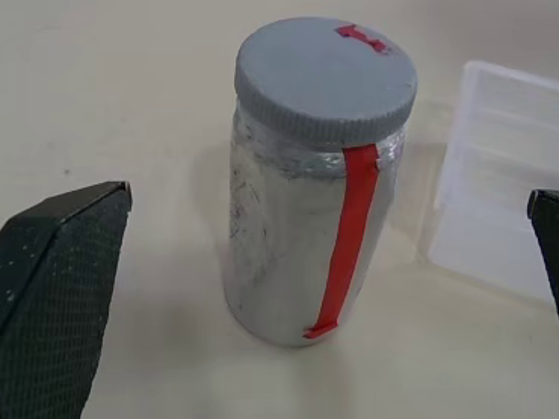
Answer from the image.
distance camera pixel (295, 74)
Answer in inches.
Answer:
6.1 in
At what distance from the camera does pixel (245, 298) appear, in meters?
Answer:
0.210 m
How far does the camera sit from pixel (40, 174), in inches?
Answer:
10.4 in
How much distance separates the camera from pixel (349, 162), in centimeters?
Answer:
15.9 cm
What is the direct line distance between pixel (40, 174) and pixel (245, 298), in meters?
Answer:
0.118 m
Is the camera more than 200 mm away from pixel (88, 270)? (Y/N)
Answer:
N
